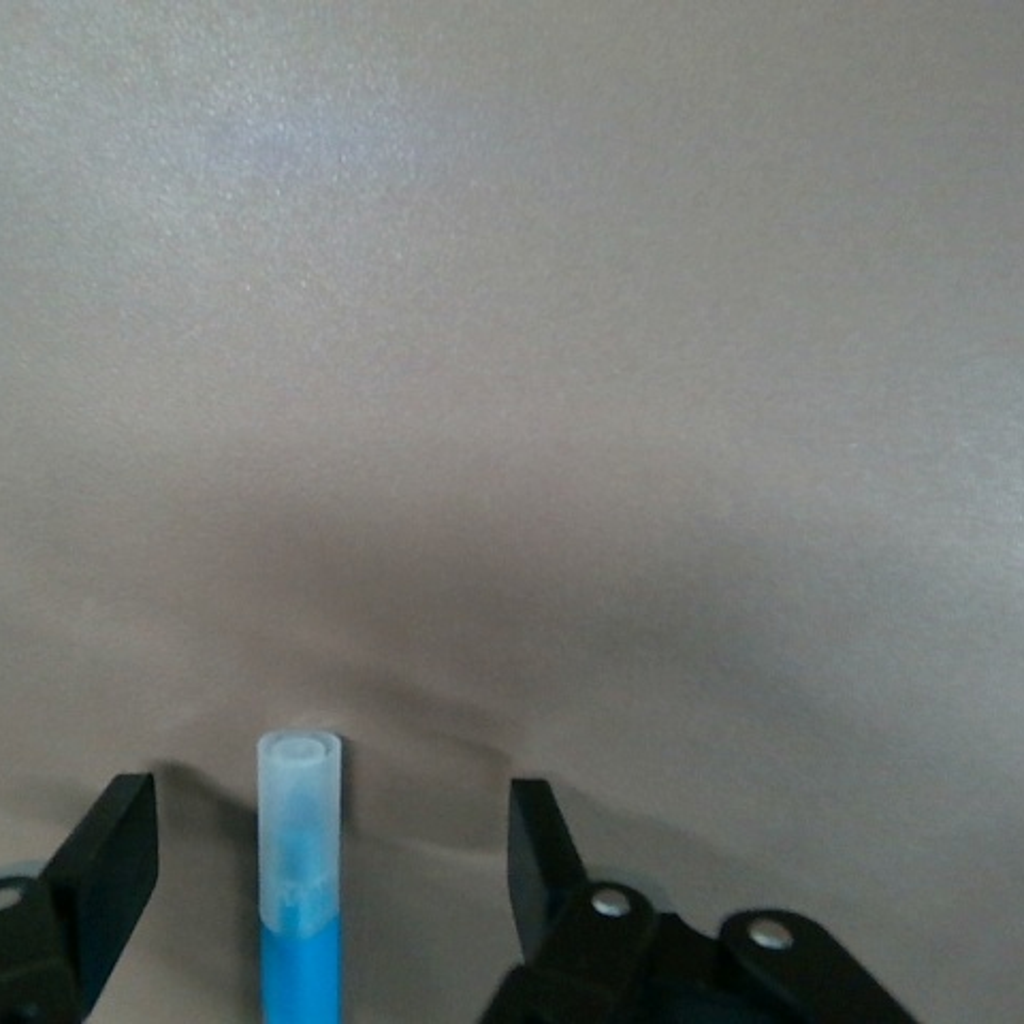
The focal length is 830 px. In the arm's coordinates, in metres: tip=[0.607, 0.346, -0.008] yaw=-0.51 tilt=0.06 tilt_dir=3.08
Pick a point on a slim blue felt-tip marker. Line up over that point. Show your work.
Slim blue felt-tip marker: pixel (301, 961)
Going straight down, the gripper lands at: (339, 815)
Offset right in the image: about -0.006 m
Offset up in the image: about -0.020 m
Image right, in the arm's axes = (cos(yaw), sin(yaw)) = (cos(-0.51), sin(-0.51)) = (0.873, -0.488)
Image up, in the arm's axes = (-sin(yaw), cos(yaw)) = (0.488, 0.873)
Move = offset right * image right + offset up * image up = -0.006 * (0.873, -0.488) + (-0.020) * (0.488, 0.873) = (-0.015, -0.015) m
New position = tip + move = (0.607, 0.346) + (-0.015, -0.015) = (0.592, 0.331) m
Length of the move = sqrt((-0.015)^2 + (-0.015)^2) = 0.021 m
Lined up before moving (within 0.02 m)? 0.021 >= 0.02, so no
